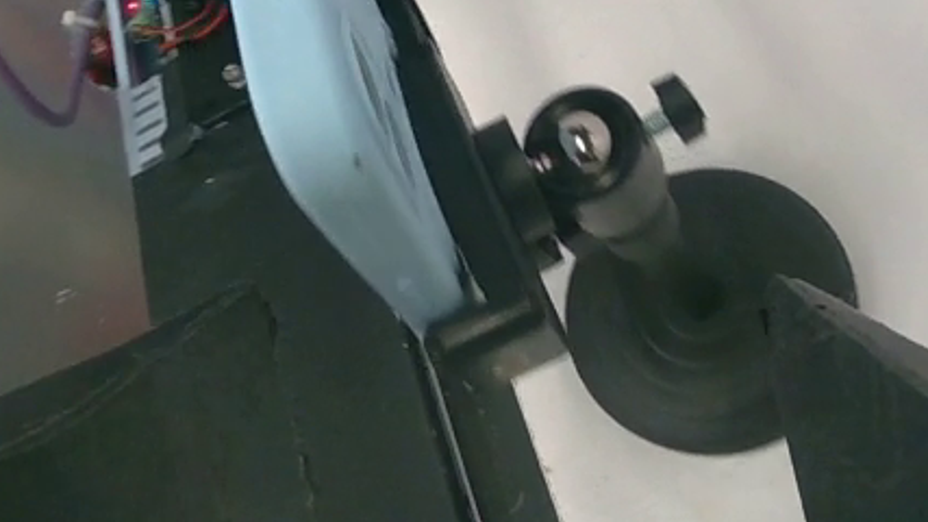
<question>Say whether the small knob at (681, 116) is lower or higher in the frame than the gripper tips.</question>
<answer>Higher.</answer>
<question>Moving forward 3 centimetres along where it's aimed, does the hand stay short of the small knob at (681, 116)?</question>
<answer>Yes.</answer>
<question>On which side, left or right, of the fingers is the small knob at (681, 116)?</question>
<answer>Right.</answer>
